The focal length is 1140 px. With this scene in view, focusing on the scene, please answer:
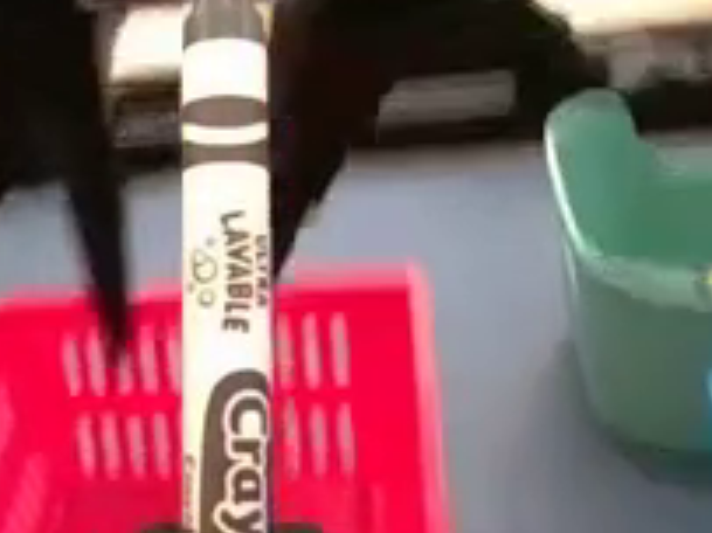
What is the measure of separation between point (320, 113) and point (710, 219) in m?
0.194

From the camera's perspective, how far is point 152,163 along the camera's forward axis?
1.534ft

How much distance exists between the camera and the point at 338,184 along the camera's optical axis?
45.5cm

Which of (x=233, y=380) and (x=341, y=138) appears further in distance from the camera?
(x=341, y=138)

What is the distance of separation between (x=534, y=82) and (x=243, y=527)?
372 millimetres

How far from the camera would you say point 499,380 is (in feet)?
1.130

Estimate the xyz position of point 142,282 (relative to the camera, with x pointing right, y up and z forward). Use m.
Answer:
(-0.077, -0.005, 0.407)

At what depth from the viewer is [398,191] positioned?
1.463ft

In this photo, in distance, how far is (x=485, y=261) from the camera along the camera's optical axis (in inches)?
15.77

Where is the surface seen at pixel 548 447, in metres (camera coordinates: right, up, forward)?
(0.050, -0.049, 0.318)

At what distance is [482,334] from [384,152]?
0.128 meters

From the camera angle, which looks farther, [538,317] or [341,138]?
[538,317]

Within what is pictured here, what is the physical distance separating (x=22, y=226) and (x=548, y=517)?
9.71 inches

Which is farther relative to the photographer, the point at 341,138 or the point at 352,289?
the point at 352,289

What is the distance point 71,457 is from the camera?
30.3 centimetres

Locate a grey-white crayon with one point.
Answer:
[226, 306]

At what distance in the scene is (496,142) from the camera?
464 mm

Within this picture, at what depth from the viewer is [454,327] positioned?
0.368 metres
